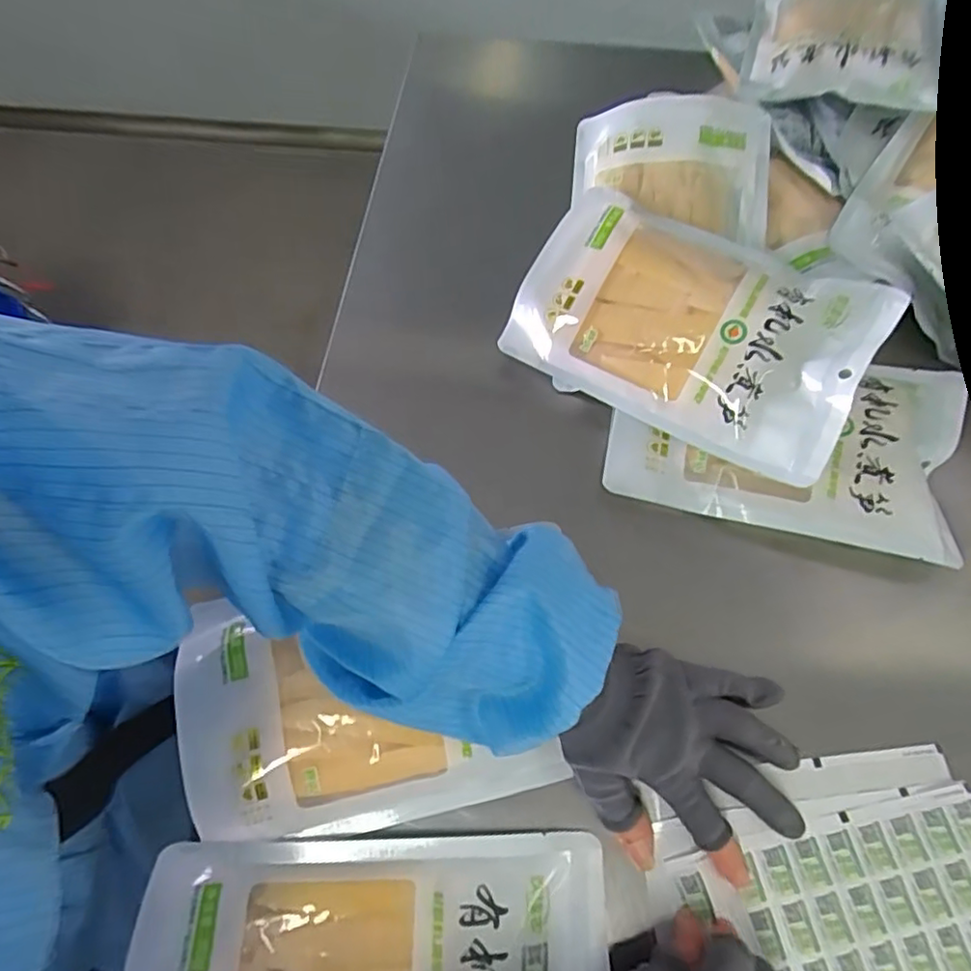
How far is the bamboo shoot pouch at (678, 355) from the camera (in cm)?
45.1
